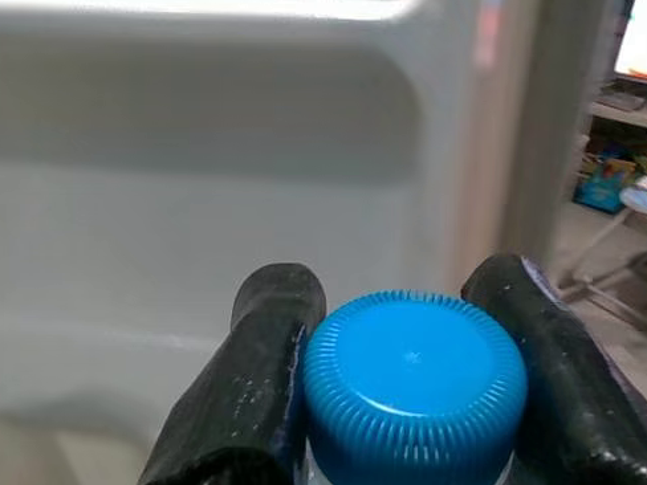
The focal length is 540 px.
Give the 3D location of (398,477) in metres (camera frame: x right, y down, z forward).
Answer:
(0.009, 0.028, 0.062)

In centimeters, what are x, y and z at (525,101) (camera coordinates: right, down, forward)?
(7.9, -5.5, 20.7)

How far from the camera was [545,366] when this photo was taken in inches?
2.61

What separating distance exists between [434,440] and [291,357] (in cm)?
2.1

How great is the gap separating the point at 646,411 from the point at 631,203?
109.3 centimetres

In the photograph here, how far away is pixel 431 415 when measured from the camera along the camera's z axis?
0.202 ft

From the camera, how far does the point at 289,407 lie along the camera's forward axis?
0.207 ft

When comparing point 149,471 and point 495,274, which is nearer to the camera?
point 149,471

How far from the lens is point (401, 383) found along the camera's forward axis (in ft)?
0.21

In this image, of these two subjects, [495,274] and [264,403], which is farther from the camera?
[495,274]

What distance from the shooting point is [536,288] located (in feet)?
0.27

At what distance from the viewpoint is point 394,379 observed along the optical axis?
66 mm

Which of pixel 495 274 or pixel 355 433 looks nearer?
pixel 355 433

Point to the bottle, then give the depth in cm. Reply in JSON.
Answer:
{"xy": [411, 400], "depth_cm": 6.3}

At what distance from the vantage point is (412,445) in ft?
0.20

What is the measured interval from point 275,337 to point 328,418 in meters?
0.01

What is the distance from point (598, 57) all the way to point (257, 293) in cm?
18.3

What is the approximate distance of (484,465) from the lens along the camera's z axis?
0.206 feet
